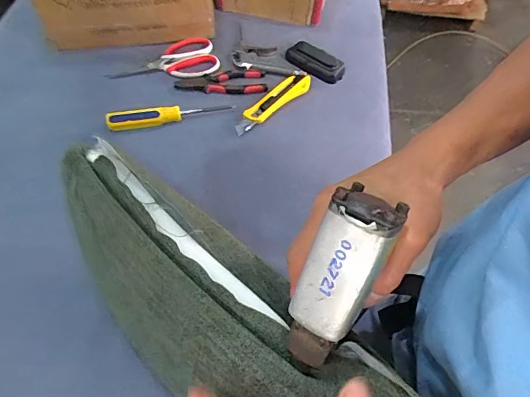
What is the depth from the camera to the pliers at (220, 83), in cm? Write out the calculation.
Edges: (175, 88), (265, 83)
Real size across the view ≈ 15.6 cm
Apparent size = √((265 - 175)² + (88 - 83)²) = 90 px
Focal length ≈ 420 px
Distance from the camera = focal length · real size / apparent size = 420 · 15.6 / 90 = 72.8 cm
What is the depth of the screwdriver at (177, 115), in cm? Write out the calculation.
Edges: (106, 122), (233, 107)
Real size across the view ≈ 20.8 cm
Apparent size = √((233 - 106)² + (122 - 107)²) = 128 px
Distance from the camera = focal length · real size / apparent size = 420 · 20.8 / 128 = 68.2 cm
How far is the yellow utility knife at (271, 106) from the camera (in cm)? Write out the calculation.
Edges: (235, 128), (310, 76)
Real size across the view ≈ 15.4 cm
Apparent size = √((310 - 235)² + (128 - 76)²) = 91 px
Distance from the camera = focal length · real size / apparent size = 420 · 15.4 / 91 = 71.1 cm
